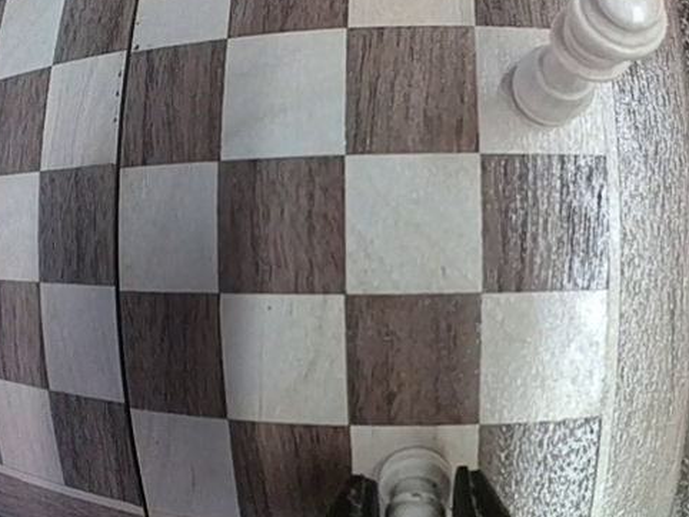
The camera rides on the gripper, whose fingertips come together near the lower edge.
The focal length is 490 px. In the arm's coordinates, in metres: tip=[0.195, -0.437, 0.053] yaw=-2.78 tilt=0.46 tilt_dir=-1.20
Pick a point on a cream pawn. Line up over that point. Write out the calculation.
Cream pawn: at (415, 506)
Where the gripper would land: (416, 492)
Offset right in the image ~ 0.000 m
Offset up in the image ~ 0.003 m
Image right, in the arm's axes = (cos(yaw), sin(yaw)) = (cos(-2.78), sin(-2.78)) = (-0.935, -0.354)
Image up, in the arm's axes = (-sin(yaw), cos(yaw)) = (0.354, -0.935)
Move = offset right * image right + offset up * image up = 0.000 * (-0.935, -0.354) + 0.003 * (0.354, -0.935) = (0.001, -0.003) m
New position = tip + move = (0.195, -0.437) + (0.001, -0.003) = (0.196, -0.440) m
Length of the move = sqrt(0.001**2 + (-0.003)**2) = 0.003 m
Lined up before the move (within 0.02 m)? 0.003 < 0.02, so yes
